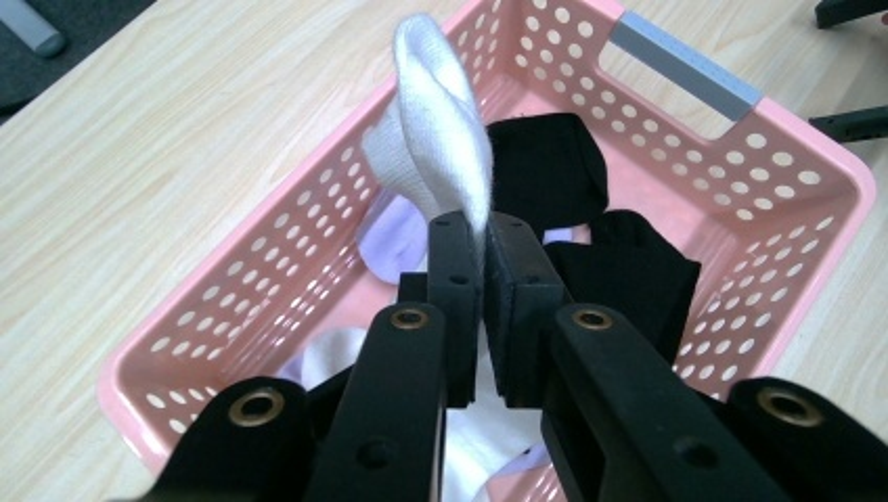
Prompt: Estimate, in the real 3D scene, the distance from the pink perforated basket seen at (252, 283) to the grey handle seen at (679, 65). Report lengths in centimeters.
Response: About 24.2 centimeters apart.

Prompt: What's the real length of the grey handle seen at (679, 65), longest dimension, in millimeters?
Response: 78 millimeters.

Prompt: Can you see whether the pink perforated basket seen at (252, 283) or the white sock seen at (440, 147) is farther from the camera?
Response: The pink perforated basket is further away.

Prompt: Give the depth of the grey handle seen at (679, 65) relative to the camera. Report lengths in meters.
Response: Somewhere near 0.227 meters.

